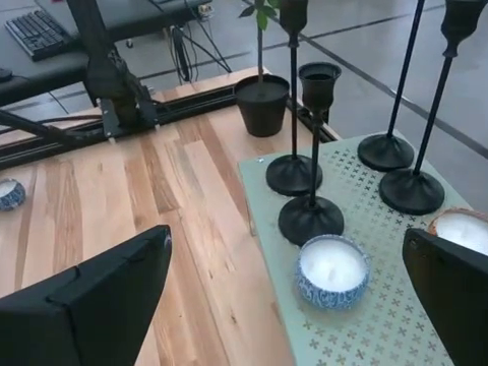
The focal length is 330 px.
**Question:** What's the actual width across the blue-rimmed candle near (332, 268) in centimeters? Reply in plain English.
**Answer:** The span of the blue-rimmed candle near (332, 268) from edge to edge is 6.0 centimeters.

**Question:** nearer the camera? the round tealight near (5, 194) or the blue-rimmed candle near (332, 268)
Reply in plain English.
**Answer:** Depth-wise, of the round tealight near (5, 194) and the blue-rimmed candle near (332, 268), the nearer is the blue-rimmed candle.

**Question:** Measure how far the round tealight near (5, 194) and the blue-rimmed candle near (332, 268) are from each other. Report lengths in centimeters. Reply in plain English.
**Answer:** The distance from the round tealight near (5, 194) to the blue-rimmed candle near (332, 268) is 62.1 centimeters.

